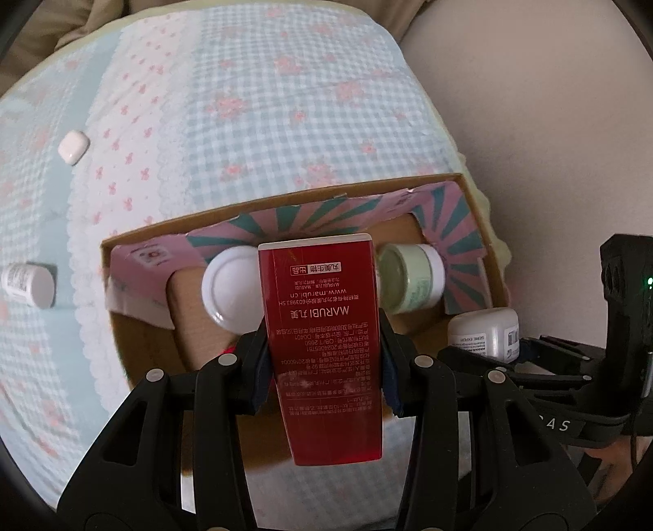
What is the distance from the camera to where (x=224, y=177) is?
0.819 feet

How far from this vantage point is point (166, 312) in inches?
7.34

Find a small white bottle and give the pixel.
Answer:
[27, 284]

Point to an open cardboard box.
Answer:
(286,196)

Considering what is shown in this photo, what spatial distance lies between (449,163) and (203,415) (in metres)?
0.409

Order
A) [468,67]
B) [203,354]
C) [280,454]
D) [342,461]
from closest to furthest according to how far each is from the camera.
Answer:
[342,461] < [280,454] < [203,354] < [468,67]

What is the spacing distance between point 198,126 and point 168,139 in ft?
0.132

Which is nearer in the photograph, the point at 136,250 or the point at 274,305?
the point at 274,305

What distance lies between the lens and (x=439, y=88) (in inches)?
20.09

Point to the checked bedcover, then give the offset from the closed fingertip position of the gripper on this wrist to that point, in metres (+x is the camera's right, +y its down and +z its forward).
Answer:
(245,102), offset (-0.105, -0.228, 0.140)

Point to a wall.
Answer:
(551, 123)

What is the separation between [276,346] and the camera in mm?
87

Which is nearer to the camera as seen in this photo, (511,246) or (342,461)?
(342,461)

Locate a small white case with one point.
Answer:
(74, 147)

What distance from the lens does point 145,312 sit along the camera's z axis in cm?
15.1

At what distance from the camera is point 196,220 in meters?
0.147

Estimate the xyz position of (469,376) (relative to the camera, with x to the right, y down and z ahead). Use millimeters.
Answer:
(50, 43, 69)

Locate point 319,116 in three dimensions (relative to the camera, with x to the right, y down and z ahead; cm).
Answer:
(-1.0, -17.8, 29.6)

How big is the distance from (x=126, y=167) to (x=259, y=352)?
28.6cm

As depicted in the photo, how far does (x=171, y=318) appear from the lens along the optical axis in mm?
198

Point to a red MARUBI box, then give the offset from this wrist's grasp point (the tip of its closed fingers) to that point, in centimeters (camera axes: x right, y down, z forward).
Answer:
(323, 327), offset (-0.1, -0.8, -4.3)

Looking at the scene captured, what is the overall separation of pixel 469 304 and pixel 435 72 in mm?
613

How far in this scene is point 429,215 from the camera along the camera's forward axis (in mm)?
268
